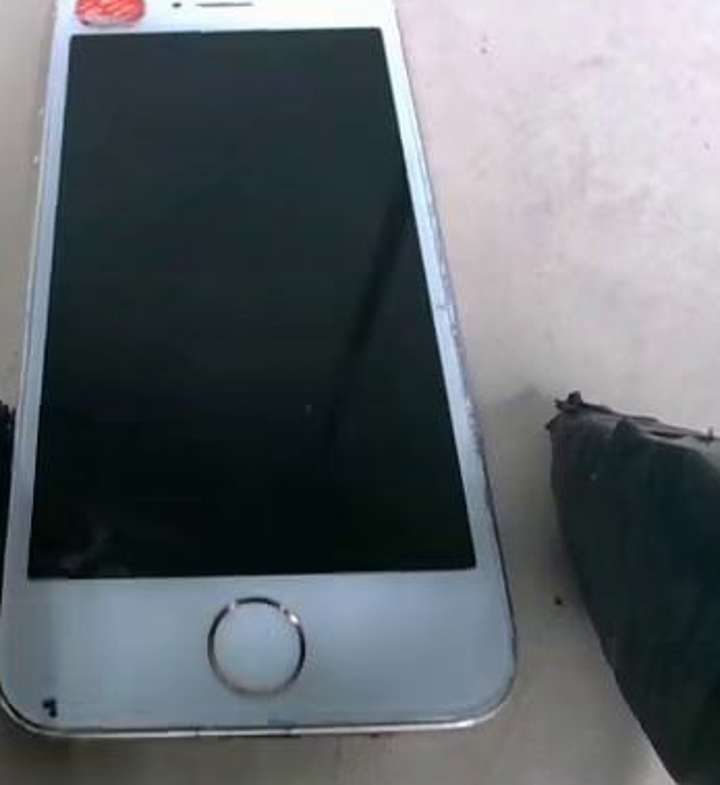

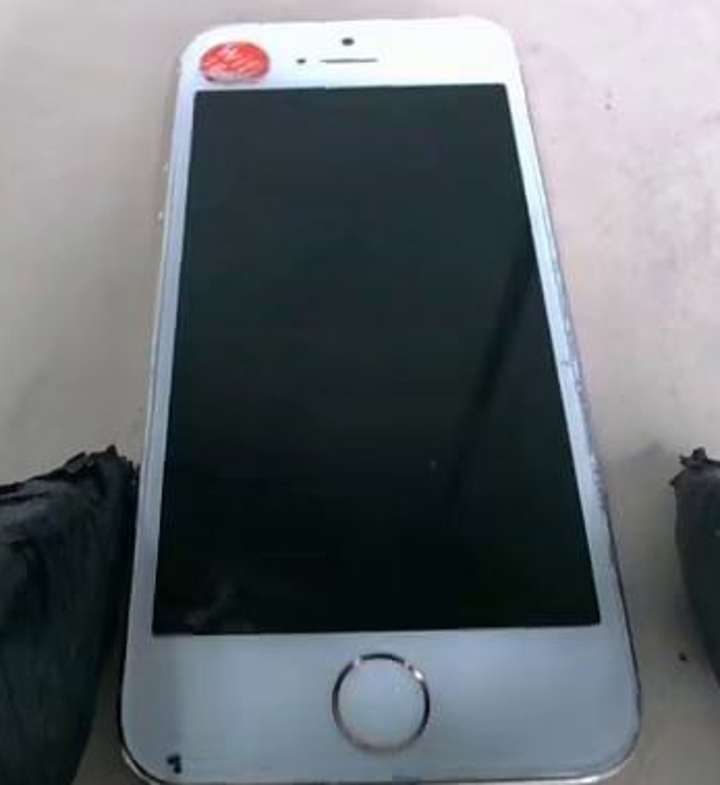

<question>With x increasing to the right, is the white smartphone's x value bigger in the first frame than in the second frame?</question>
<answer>no</answer>
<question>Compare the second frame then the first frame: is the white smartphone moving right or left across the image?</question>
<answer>left</answer>
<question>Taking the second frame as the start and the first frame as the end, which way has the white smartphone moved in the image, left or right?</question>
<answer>left</answer>
